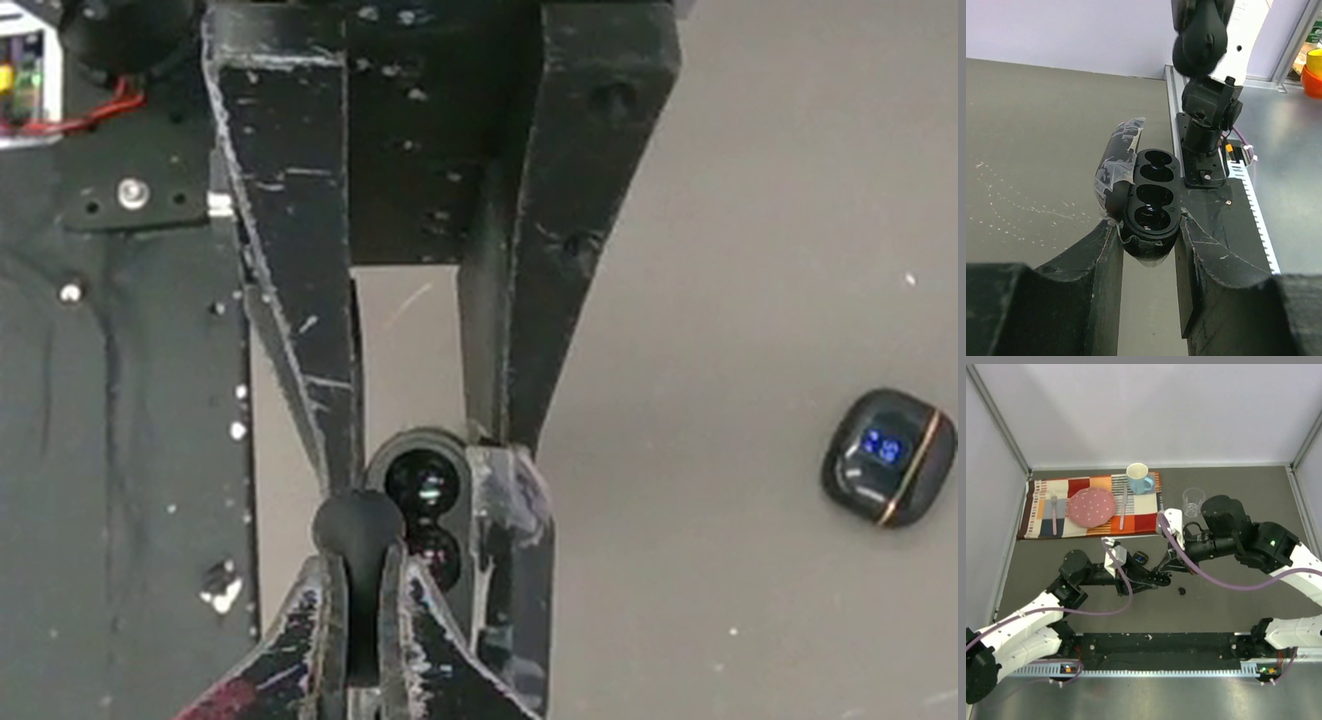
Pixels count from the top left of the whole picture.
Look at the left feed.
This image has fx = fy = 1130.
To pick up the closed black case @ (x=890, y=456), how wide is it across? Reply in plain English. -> Probably around 4.4 centimetres.
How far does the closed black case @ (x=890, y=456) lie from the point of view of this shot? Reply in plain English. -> About 43.9 centimetres.
